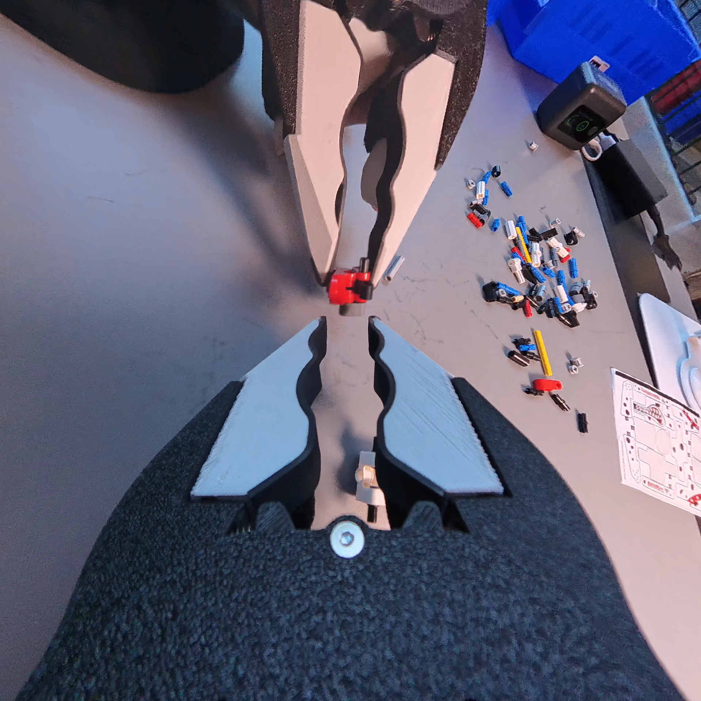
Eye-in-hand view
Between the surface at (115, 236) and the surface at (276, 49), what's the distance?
110 mm.
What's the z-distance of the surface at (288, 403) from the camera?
86 mm.
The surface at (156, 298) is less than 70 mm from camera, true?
No.
